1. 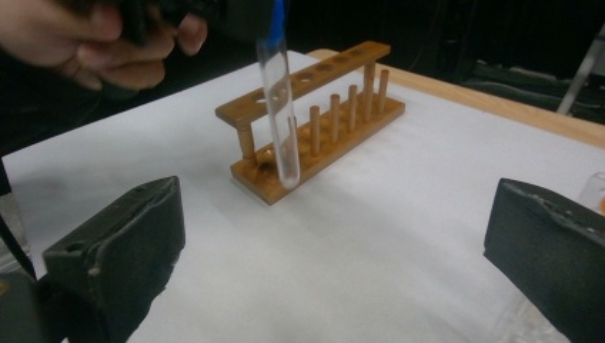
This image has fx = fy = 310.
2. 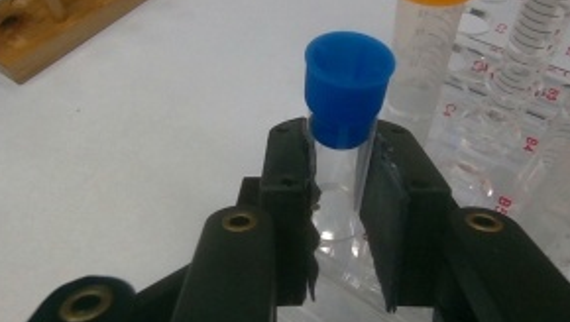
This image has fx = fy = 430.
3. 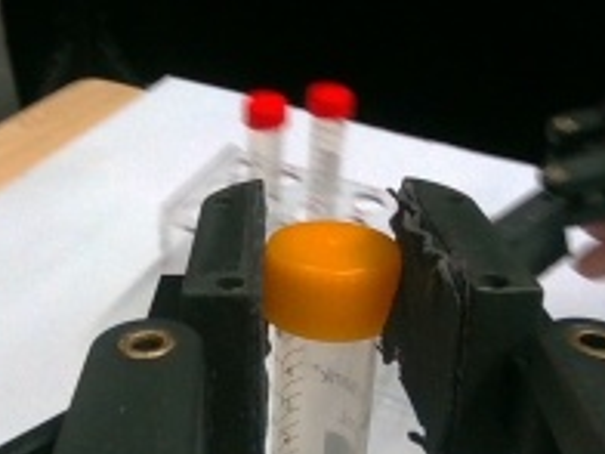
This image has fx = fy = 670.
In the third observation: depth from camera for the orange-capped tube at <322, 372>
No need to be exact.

10 centimetres.

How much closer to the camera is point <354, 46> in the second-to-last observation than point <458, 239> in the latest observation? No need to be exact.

2 centimetres.

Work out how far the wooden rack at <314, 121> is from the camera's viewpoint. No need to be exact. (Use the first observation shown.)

31 centimetres.

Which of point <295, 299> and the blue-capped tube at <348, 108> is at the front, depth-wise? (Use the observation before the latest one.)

The blue-capped tube at <348, 108>.

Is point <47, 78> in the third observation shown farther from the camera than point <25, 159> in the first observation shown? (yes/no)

Yes.

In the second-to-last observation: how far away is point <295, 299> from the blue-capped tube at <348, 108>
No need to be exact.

4 centimetres.

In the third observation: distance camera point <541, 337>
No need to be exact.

7 centimetres.

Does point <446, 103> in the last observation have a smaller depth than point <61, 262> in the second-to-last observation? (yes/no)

No.

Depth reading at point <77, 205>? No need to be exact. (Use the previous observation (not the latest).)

20 centimetres.

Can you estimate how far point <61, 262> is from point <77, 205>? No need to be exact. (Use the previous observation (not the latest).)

3 centimetres.

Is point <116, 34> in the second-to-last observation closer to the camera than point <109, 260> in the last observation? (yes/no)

Yes.

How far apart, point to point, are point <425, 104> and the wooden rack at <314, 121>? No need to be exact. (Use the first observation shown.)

21 centimetres.

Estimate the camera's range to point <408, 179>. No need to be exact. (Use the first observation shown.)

32 centimetres.

